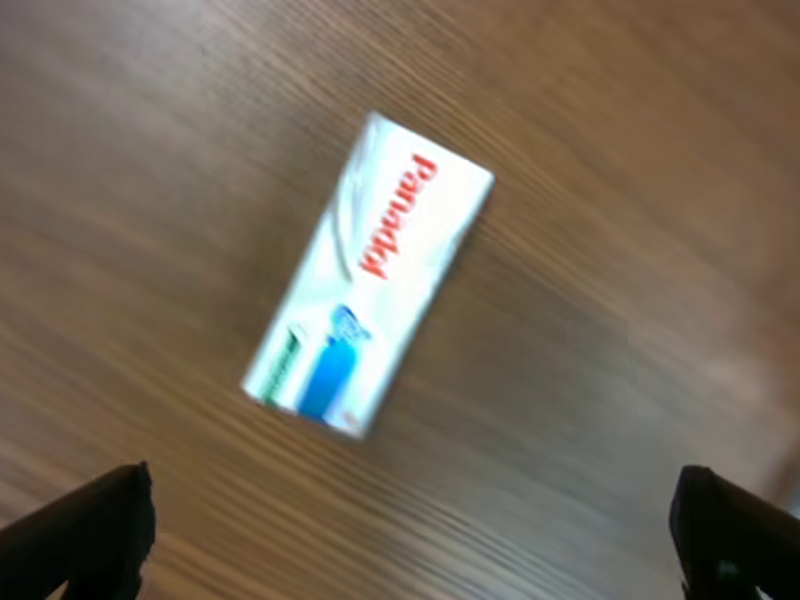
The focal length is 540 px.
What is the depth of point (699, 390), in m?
0.262
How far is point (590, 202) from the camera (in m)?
0.232
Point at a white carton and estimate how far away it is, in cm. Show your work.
Location: (412, 189)
Opposite edges: (299, 412), (433, 144)
Size in pixels = √((433 - 299)² + (412 - 144)²) = 300 px
Physical size ≈ 11.8 cm
Depth = focal length · physical size / size in pixels = 540 · 11.8 / 300 = 21.2 cm
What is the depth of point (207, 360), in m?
0.236
